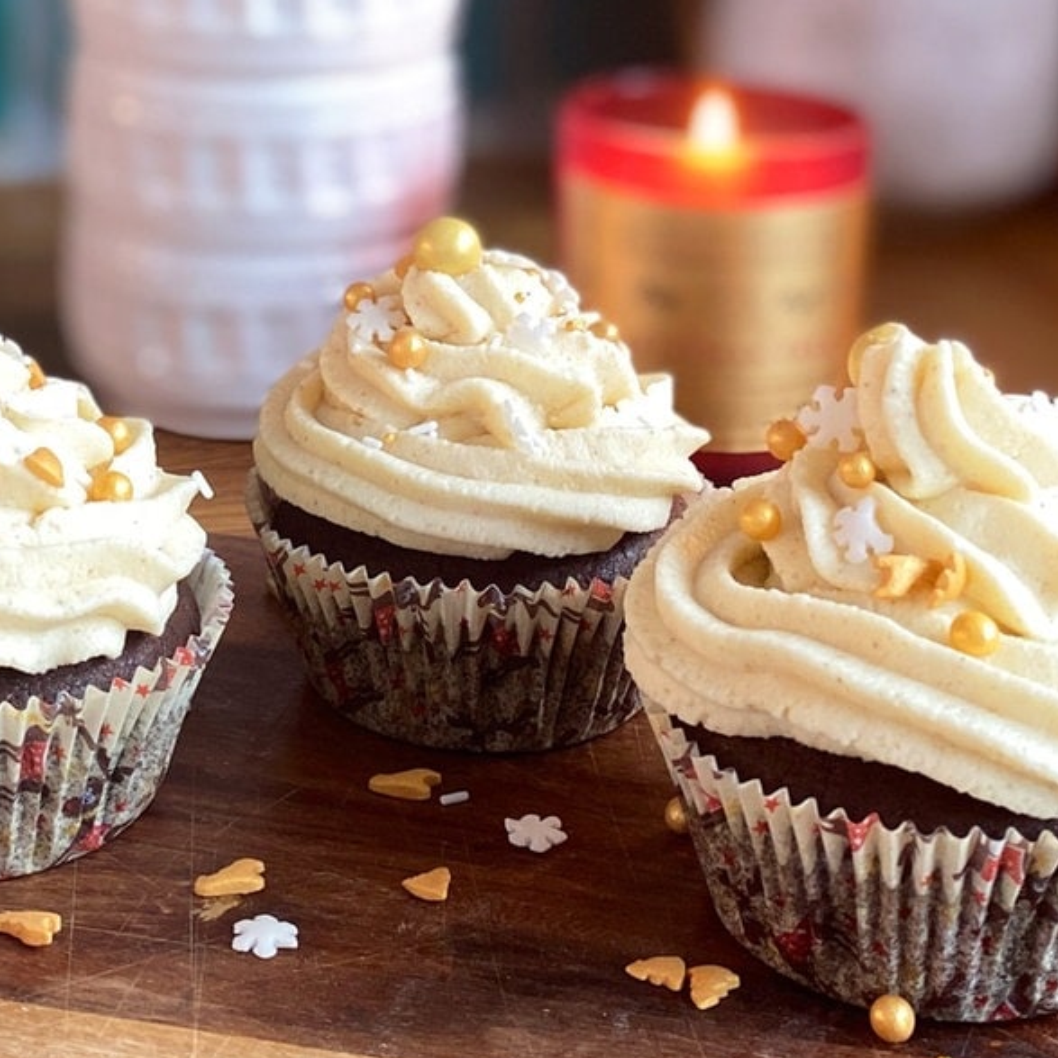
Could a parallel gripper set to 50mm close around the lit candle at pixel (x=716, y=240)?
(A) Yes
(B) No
B
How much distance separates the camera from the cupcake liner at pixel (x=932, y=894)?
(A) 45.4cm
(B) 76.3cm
A
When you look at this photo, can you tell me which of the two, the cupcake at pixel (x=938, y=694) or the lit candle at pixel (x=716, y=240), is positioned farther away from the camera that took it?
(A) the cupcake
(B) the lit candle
B
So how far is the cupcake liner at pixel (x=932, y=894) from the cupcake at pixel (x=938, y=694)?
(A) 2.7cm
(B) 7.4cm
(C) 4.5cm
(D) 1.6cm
A
